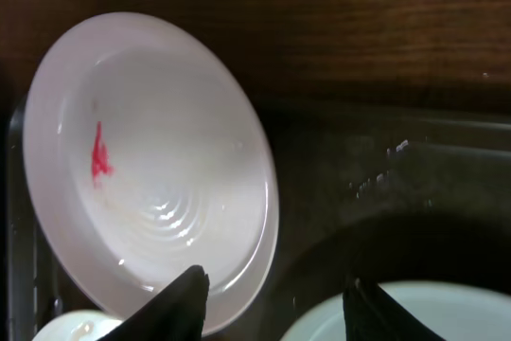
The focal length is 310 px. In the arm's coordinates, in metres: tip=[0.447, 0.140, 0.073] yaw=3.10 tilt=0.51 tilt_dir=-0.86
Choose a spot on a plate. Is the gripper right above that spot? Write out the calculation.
Plate: at (149, 171)
Spot straight below the gripper: (324, 225)
Gap right in the image ≈ -0.115 m
Gap up in the image ≈ 0.026 m
Image right, in the arm's axes = (cos(yaw), sin(yaw)) = (cos(3.10), sin(3.10)) = (-0.999, 0.042)
Image up, in the arm's axes = (-sin(yaw), cos(yaw)) = (-0.042, -0.999)
Move = gap right × image right + gap up × image up = -0.115 × (-0.999, 0.042) + 0.026 × (-0.042, -0.999) = (0.114, -0.031) m
New position = tip + move = (0.447, 0.140) + (0.114, -0.031) = (0.561, 0.109) m
Length of the move = √(0.114² + (-0.031)²) = 0.118 m
Lined up (within 0.02 m)? 0.118 ≥ 0.02, so no
